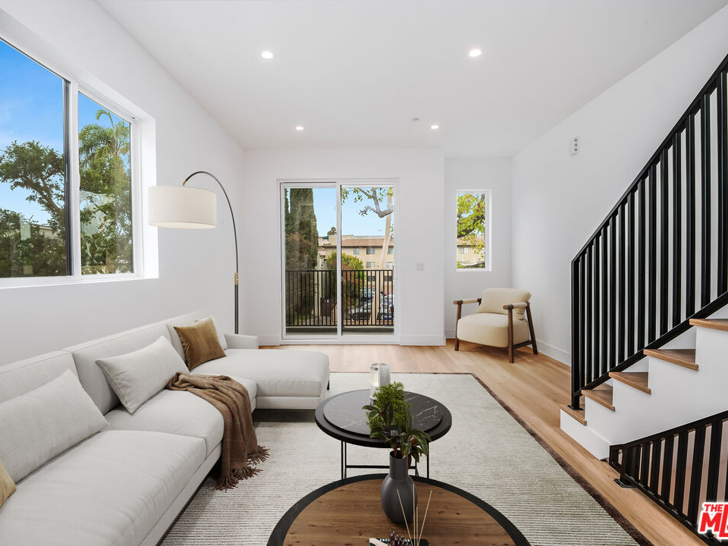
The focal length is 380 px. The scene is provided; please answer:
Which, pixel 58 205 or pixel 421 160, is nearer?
pixel 58 205

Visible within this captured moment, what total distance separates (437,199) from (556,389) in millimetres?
2921

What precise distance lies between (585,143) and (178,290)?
14.2 ft

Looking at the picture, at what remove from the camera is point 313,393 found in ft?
8.93

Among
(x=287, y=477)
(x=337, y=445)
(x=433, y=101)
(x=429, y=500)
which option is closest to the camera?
(x=429, y=500)

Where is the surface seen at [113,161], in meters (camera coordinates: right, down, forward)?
(-1.91, -0.85, 2.81)

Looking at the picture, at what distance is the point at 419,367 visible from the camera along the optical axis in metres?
4.34

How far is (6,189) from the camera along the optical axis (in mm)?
1959

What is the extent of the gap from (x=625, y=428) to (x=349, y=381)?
2271 mm

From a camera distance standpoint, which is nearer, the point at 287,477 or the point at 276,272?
the point at 287,477

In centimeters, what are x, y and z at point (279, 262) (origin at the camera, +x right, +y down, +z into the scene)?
(-124, -16, 547)

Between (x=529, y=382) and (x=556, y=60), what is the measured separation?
9.47 ft

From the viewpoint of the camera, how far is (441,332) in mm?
5510

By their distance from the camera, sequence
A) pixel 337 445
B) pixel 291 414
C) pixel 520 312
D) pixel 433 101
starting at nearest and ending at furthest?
pixel 337 445
pixel 291 414
pixel 433 101
pixel 520 312

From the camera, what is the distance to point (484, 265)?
20.1 ft

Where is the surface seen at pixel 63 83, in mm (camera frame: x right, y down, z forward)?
(-1922, -1209, 2342)

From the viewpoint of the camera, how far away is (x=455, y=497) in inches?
51.9

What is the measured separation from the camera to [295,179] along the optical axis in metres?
5.43

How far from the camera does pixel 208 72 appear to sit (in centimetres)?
320

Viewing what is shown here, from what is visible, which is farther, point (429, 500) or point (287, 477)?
point (287, 477)

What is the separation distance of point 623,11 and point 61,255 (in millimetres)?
3962

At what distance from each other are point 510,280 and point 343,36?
4466mm

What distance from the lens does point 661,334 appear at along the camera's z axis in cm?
220
